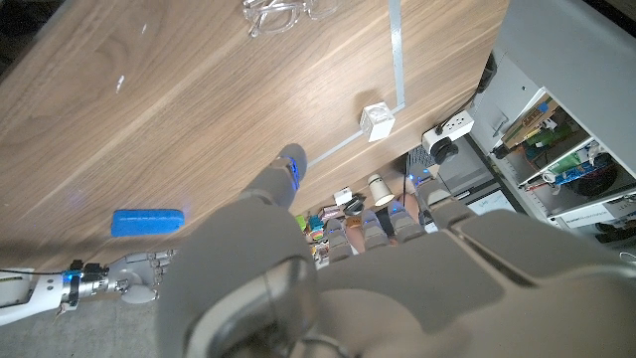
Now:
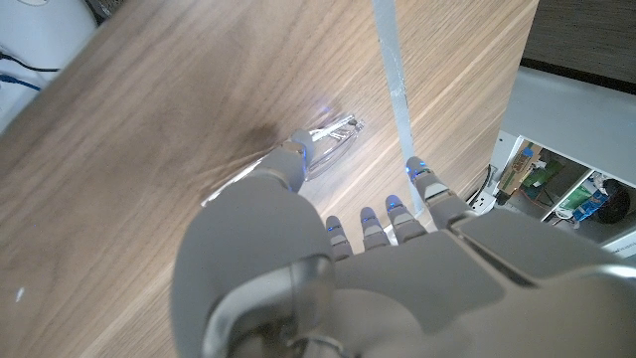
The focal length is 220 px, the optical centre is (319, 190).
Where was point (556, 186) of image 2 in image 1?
[557, 151]
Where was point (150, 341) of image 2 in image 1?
[197, 112]
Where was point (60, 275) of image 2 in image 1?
[162, 25]
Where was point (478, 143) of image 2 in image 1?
[467, 53]
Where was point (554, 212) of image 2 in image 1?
[541, 174]
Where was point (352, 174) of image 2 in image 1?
[345, 32]
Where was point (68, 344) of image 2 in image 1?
[158, 83]
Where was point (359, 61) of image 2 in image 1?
out of view
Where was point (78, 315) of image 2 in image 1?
[165, 63]
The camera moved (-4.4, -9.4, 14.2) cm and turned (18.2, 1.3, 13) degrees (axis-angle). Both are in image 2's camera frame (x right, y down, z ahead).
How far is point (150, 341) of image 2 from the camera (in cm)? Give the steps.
In image 1: (197, 112)
Lens distortion: small, but non-square pixels can throw off triangulation
Estimated depth ≈ 22.4 cm
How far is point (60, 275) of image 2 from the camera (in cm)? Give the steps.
In image 1: (162, 25)
Lens distortion: small, but non-square pixels can throw off triangulation
Estimated depth ≈ 14.3 cm
